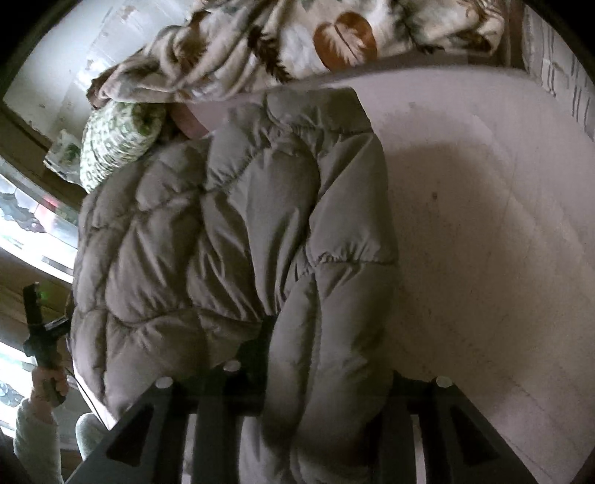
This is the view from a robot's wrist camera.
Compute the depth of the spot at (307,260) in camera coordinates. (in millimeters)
114 millimeters.
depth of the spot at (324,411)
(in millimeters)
71 millimeters.
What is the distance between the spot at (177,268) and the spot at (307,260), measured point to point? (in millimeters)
87 millimeters.
